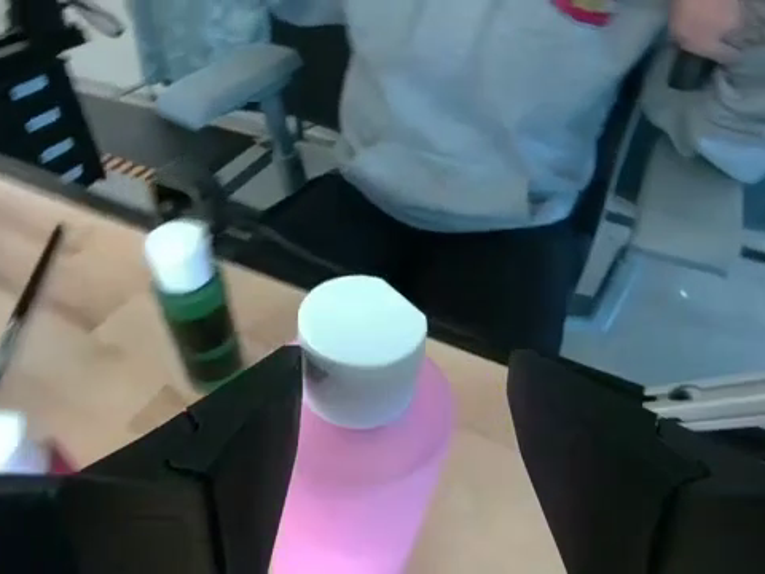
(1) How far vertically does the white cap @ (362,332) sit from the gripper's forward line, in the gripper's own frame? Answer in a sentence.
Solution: The white cap @ (362,332) is 0.9 centimeters up.
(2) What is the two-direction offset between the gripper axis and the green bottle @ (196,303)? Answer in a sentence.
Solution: Shift 9.0 centimeters left and 3.3 centimeters down.
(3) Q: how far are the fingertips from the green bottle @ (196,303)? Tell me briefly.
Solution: Around 16.1 centimeters, I'd say.
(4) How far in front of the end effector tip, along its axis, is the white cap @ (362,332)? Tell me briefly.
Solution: 0.6 centimeters more.
